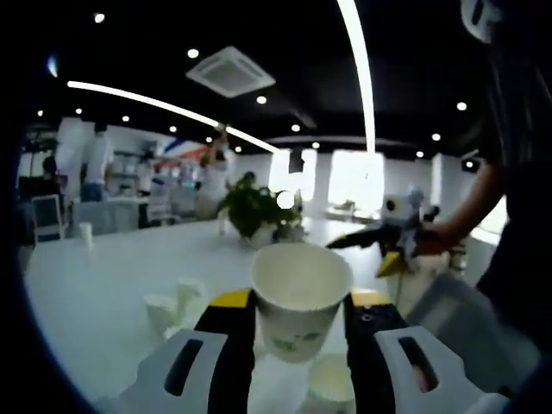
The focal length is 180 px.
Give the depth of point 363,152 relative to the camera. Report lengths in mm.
About 5009 mm
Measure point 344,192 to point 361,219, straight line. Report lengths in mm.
About 2415 mm
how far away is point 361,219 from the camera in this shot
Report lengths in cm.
About 298.0 cm
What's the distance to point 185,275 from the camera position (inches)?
About 17.4 in
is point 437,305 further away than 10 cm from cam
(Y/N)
Y
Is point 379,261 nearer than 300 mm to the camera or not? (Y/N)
N
